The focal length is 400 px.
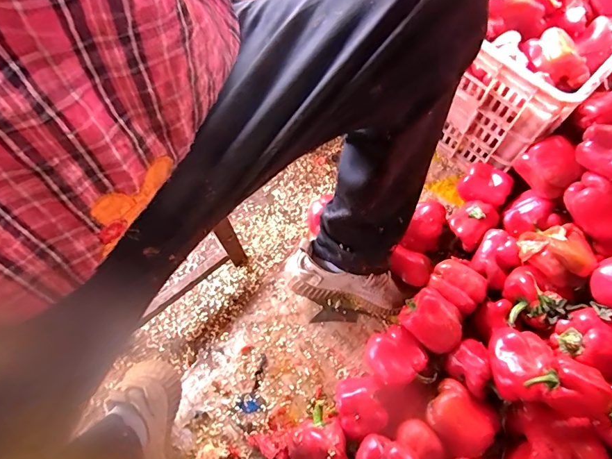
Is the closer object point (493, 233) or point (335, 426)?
point (335, 426)

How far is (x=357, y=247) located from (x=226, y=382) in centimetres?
32.4

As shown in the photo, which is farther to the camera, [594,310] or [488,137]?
[488,137]

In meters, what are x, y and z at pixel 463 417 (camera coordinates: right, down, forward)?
(0.233, 0.278, 0.564)

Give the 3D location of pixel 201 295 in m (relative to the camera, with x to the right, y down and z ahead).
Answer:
(-0.194, 0.124, 0.765)

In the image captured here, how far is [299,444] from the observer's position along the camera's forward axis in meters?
0.592

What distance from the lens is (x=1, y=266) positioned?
21.9cm

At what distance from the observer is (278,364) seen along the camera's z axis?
698mm

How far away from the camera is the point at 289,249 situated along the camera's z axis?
78.9 centimetres

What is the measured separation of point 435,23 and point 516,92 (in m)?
0.273

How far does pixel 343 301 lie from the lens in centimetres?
73.6

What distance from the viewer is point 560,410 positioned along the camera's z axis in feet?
1.691

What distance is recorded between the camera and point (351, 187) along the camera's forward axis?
552 mm

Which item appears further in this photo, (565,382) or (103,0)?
(565,382)

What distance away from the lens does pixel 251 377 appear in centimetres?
69.2

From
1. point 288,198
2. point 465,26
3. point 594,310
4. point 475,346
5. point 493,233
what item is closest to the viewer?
point 465,26

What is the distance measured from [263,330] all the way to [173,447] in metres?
0.225

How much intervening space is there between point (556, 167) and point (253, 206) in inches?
22.32

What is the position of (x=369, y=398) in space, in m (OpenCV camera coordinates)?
(0.095, 0.253, 0.583)

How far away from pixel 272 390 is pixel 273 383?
0.011 m

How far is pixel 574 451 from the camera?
1.580ft

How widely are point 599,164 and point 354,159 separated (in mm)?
400

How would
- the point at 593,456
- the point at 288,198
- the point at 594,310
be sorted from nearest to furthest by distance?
the point at 593,456
the point at 594,310
the point at 288,198
